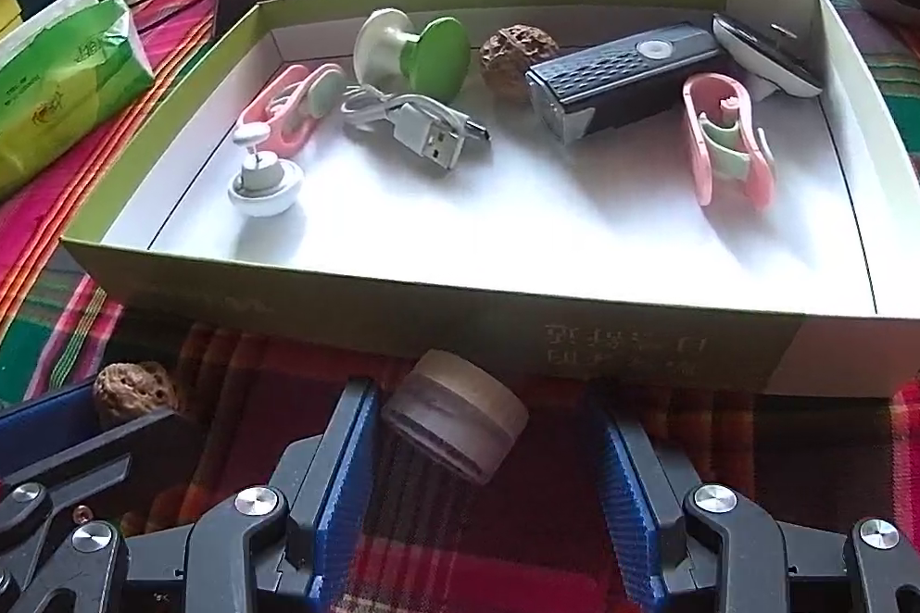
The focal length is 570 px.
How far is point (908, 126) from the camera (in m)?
0.167
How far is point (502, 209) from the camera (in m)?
0.171
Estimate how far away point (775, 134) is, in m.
0.171
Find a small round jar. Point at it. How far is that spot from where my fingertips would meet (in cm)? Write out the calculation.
Where the fingertips would meet: pixel (483, 405), depth ≈ 12.9 cm
Small round jar: pixel (456, 415), depth ≈ 10.7 cm
Ahead = object depth − fingertip depth = 10.7 − 12.9 = -2.2 cm
Right of the fingertips ≈ -0.6 cm
Down from the fingertips ≈ -0.4 cm
Distance = √(ahead² + right² + down²) = √((-2.2)² + (-0.6)² + (-0.4)²) = 2.3 cm
